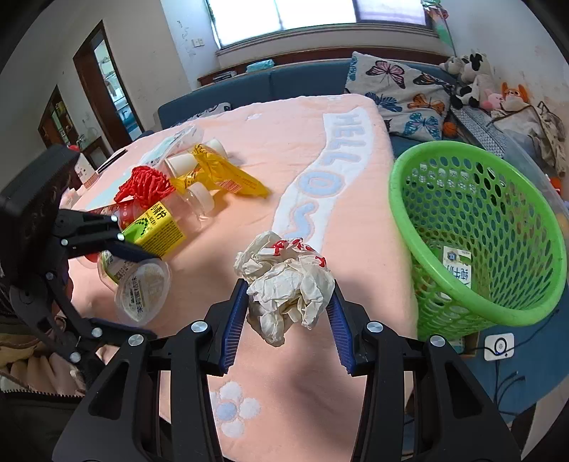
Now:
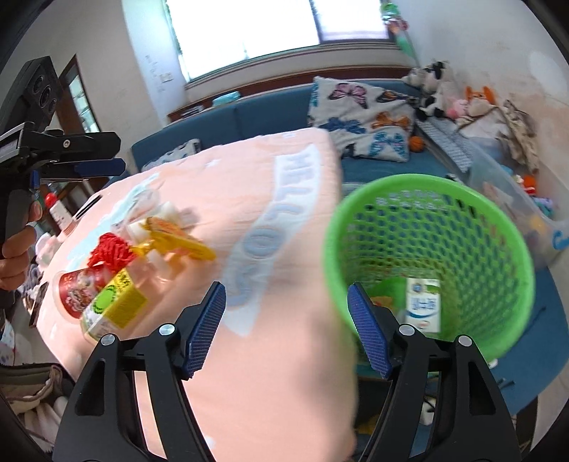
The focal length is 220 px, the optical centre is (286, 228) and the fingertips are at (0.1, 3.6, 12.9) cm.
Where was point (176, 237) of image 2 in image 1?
[230, 165]
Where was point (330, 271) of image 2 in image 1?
[399, 210]
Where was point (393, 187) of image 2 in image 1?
[446, 151]
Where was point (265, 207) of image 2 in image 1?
[319, 154]
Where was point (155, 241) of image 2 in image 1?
[202, 171]
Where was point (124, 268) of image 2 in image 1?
[159, 201]
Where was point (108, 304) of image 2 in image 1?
[138, 237]
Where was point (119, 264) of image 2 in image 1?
[153, 198]
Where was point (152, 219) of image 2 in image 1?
[201, 145]
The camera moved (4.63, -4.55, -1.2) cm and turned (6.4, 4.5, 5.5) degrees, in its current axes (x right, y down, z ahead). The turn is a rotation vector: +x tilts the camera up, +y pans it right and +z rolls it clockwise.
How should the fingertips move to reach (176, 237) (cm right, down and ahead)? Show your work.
Match in image 1: (230, 165)
Lens distortion: too large to triangulate
Estimated depth ≈ 23.4 cm
Right of the camera ≈ -12.9 cm
Down from the camera ≈ 1.0 cm
From the fingertips = (right, down, depth) - fingertips = (-12.9, 1.0, 23.4) - (0.1, 3.6, 12.9) = (-13.0, -2.6, 10.5) cm
Between the fingers? no
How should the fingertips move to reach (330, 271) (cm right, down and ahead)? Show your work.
Match in image 1: (399, 210)
Lens distortion: too large to triangulate
Estimated depth ≈ 20.2 cm
Right of the camera ≈ 4.2 cm
Down from the camera ≈ 4.0 cm
From the fingertips = (right, down, depth) - fingertips = (4.2, 4.0, 20.2) - (0.1, 3.6, 12.9) = (4.1, 0.4, 7.3) cm
Between the fingers? no
